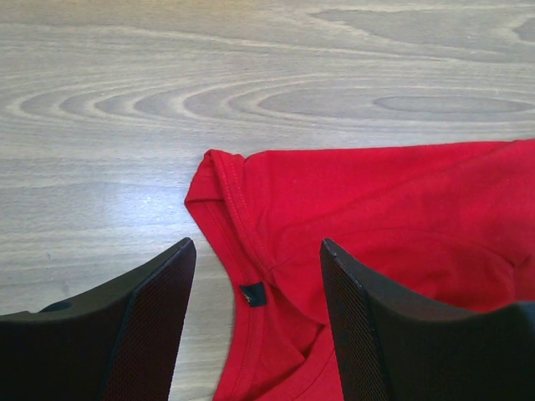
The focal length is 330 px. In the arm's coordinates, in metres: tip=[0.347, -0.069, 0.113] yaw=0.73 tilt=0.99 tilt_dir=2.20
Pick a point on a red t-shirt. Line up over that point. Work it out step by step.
Red t-shirt: pixel (437, 216)
Where the gripper would land: (243, 244)
Offset right in the image ≈ 0.157 m
Offset up in the image ≈ 0.021 m
Image right, in the arm's axes = (cos(yaw), sin(yaw)) = (cos(0.73), sin(0.73)) = (0.745, 0.667)
Image up, in the arm's axes = (-sin(yaw), cos(yaw)) = (-0.667, 0.745)
Move = offset right × image right + offset up × image up = 0.157 × (0.745, 0.667) + 0.021 × (-0.667, 0.745) = (0.103, 0.120) m
Target = tip + move = (0.347, -0.069) + (0.103, 0.120) = (0.450, 0.051) m
Length of the move = √(0.103² + 0.120²) = 0.158 m
Lined up before moving (within 0.02 m)? 0.158 ≥ 0.02, so no
